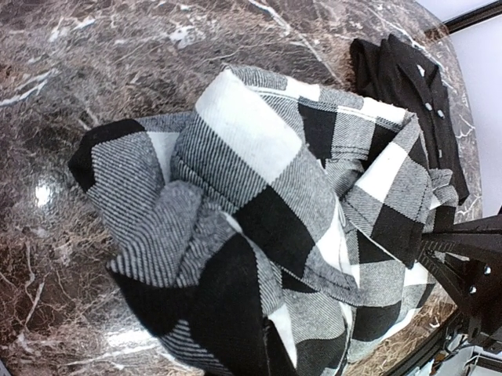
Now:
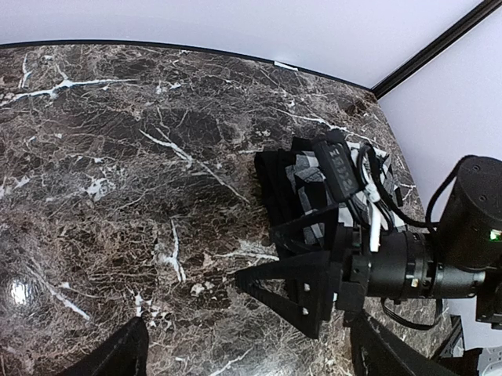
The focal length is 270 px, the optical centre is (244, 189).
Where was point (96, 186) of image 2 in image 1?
[181, 32]
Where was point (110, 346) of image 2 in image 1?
on the gripper
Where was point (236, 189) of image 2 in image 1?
[332, 69]
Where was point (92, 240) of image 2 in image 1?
[172, 91]
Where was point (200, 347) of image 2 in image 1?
hidden
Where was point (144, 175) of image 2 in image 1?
[239, 31]
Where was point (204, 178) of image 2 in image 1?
[302, 50]
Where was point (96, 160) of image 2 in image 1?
[182, 7]
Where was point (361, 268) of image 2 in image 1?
moved
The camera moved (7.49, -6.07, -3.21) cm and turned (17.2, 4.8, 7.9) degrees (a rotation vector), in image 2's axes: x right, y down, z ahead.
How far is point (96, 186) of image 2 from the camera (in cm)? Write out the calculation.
In image 1: (181, 32)
Lens distortion: too large to triangulate
Estimated depth ≈ 27.1 cm
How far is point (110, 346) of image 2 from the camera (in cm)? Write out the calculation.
In image 1: it moves with the camera, so can't triangulate
Estimated depth ≈ 6.7 cm
